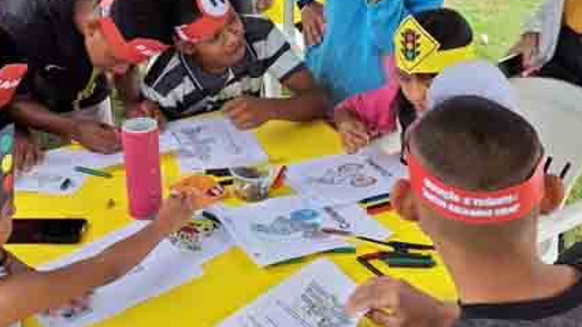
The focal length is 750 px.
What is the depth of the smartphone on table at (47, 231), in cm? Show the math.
Opposite edges: (12, 230), (85, 230)
Physical size ~ 17.7 cm
Apparent size = 85 - 12 = 73 px
Distance from the camera = focal length * physical size / apparent size = 750 * 17.7 / 73 = 181.8 cm
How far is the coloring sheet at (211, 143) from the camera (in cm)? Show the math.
Opposite edges: (175, 154), (260, 143)
Physical size ~ 25.9 cm
Apparent size = sqrt((260 - 175)**2 + (154 - 143)**2) = 86 px
Distance from the camera = focal length * physical size / apparent size = 750 * 25.9 / 86 = 225.9 cm
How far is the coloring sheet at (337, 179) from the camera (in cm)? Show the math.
Opposite edges: (287, 184), (403, 166)
Physical size ~ 32.2 cm
Apparent size = sqrt((403 - 287)**2 + (184 - 166)**2) = 117 px
Distance from the camera = focal length * physical size / apparent size = 750 * 32.2 / 117 = 206.4 cm
